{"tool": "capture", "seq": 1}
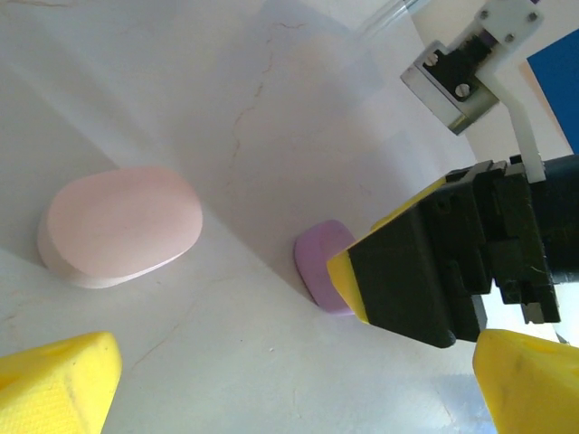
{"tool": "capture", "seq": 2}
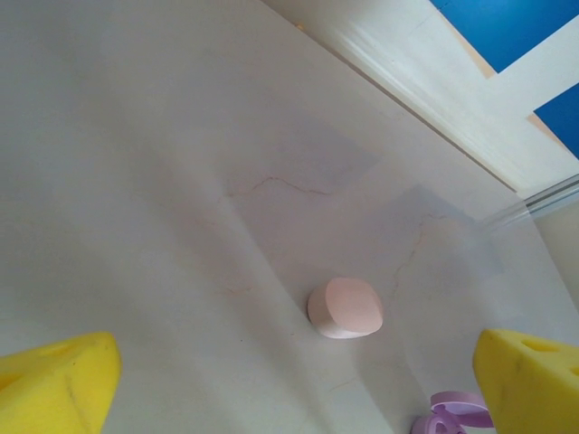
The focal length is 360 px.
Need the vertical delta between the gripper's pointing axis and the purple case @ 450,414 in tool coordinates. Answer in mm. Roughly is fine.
181 millimeters down.
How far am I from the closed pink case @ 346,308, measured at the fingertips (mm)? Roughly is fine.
156 millimeters.
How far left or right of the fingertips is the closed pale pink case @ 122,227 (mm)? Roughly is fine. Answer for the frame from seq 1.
62 millimeters left.
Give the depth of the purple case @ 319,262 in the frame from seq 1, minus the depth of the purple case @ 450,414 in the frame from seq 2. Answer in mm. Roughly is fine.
-62 millimeters.
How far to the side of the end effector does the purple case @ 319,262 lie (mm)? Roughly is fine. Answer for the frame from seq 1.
14 millimeters right.
